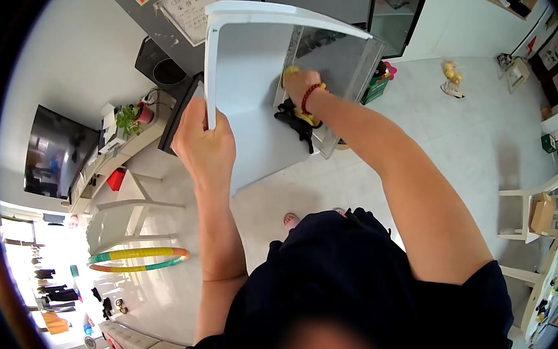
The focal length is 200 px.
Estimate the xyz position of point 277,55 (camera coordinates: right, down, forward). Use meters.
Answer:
(-0.010, -0.286, 0.420)

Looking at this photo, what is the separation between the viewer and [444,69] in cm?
120.7

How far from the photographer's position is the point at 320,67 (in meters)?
0.726

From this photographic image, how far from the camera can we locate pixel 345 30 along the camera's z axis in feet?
0.704

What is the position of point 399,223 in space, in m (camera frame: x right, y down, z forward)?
(0.135, 0.056, 0.191)

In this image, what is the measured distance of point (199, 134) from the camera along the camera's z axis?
0.205m

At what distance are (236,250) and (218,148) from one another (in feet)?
0.599

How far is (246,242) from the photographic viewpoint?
1502 millimetres

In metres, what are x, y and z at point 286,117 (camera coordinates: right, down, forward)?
(0.018, -0.146, 0.493)

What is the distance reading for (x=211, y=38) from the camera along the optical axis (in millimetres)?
140

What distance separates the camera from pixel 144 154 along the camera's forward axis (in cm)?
165.1

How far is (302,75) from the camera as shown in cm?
39.4

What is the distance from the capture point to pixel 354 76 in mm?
330
